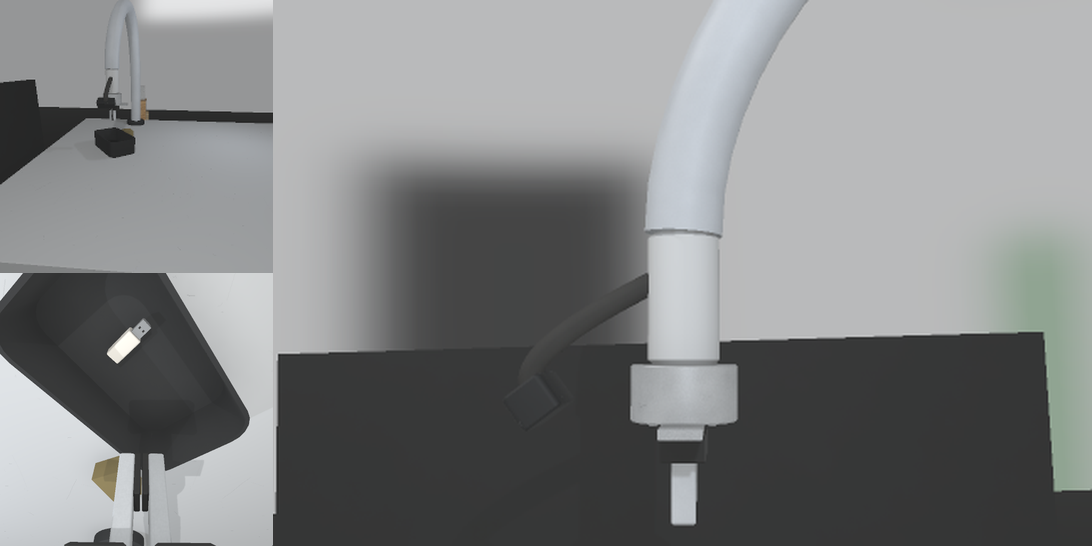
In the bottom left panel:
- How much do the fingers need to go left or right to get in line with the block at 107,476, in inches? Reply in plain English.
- Seen from the wrist camera, the block at 107,476 is offset from the fingertips by 1.5 inches to the left.
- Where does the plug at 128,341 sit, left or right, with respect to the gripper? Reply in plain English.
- The plug at 128,341 lies to the gripper's left.
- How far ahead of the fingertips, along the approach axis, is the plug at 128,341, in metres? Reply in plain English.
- The along-axis distance from the fingertips to the plug at 128,341 works out to 0.087 metres.
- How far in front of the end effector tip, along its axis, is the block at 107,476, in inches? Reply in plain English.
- The along-axis distance from the fingertips to the block at 107,476 works out to 3.0 inches.
